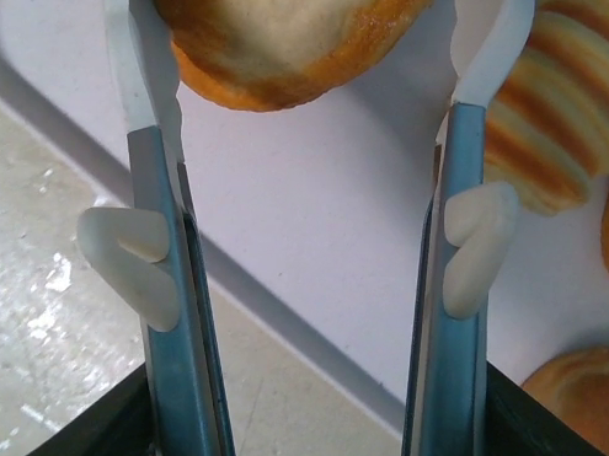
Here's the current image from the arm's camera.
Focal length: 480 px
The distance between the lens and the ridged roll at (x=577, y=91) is 163 mm.
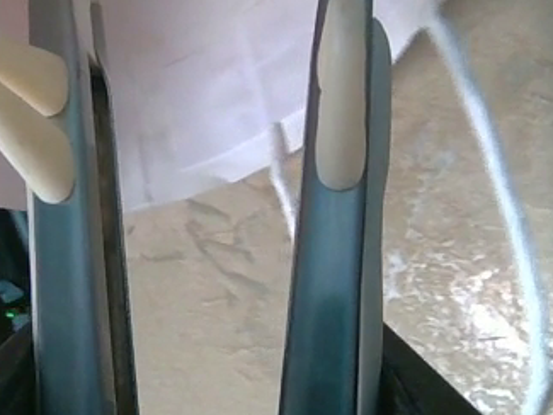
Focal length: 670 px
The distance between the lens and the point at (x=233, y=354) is 243 mm.
